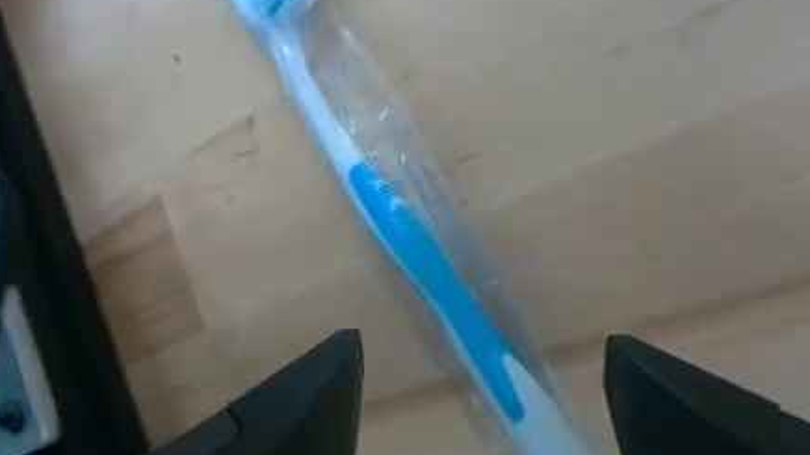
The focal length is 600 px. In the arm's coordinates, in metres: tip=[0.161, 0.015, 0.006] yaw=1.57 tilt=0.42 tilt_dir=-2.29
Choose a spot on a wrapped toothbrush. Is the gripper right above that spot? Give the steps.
Wrapped toothbrush: pixel (396, 257)
Going straight down, the gripper lands at: (501, 341)
Gap right in the picture ≈ -0.023 m
Gap up in the picture ≈ 0.016 m
Picture right, in the arm's axes = (cos(yaw), sin(yaw)) = (cos(1.57), sin(1.57)) = (0.001, 1.000)
Picture up, in the arm's axes = (-sin(yaw), cos(yaw)) = (-1.000, 0.001)
Move = gap right · picture right + gap up · picture up = -0.023 · (0.001, 1.000) + 0.016 · (-1.000, 0.001) = (-0.016, -0.023) m
Target = tip + move = (0.161, 0.015) + (-0.016, -0.023) = (0.145, -0.008) m
Length of the move = √((-0.016)² + (-0.023)²) = 0.028 m
Lined up (within 0.02 m)? 0.028 ≥ 0.02, so no
